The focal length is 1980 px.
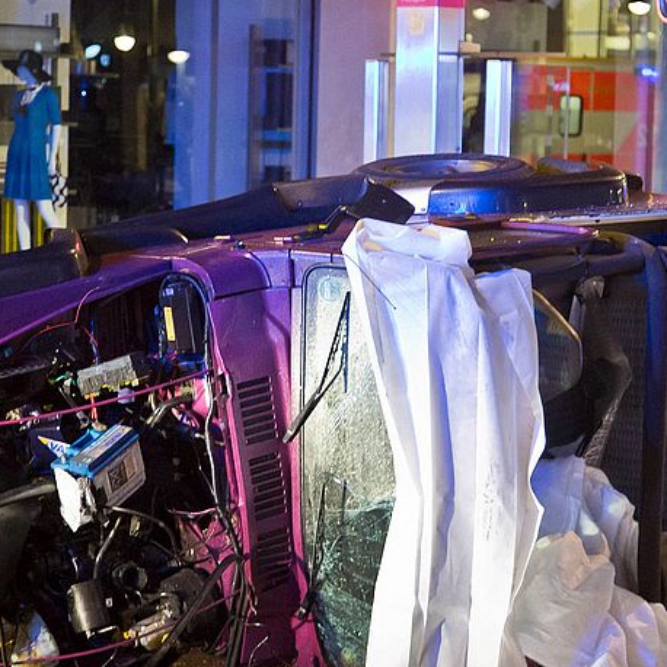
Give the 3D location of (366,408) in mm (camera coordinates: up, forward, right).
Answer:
(-234, 6192, 102)

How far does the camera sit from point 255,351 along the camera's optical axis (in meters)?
6.30

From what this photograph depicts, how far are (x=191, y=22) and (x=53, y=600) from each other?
35.5 ft

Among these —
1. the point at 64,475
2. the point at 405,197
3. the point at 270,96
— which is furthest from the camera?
the point at 270,96

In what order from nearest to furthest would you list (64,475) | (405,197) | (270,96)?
(64,475)
(405,197)
(270,96)

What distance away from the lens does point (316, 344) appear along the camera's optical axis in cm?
626

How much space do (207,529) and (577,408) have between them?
50.9 inches

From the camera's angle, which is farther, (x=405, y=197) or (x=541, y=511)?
(x=405, y=197)

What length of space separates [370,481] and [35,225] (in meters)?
9.61

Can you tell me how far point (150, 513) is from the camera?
639 cm

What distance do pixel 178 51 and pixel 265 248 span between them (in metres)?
10.3

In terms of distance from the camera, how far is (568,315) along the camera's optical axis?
6601 mm

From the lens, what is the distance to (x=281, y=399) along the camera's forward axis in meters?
6.35

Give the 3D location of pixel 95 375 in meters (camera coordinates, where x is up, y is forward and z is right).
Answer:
(-0.13, 6.22, -0.75)

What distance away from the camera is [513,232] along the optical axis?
6.89 meters

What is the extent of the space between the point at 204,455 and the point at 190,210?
97cm

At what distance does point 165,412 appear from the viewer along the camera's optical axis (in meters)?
6.31

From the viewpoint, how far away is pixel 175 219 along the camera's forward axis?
22.6 feet

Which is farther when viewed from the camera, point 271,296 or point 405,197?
point 405,197

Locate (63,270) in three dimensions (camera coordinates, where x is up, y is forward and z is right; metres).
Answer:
(0.20, 6.22, -0.85)

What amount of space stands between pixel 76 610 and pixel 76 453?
0.49 meters

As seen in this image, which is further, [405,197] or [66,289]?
[405,197]

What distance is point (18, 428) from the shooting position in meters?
6.23
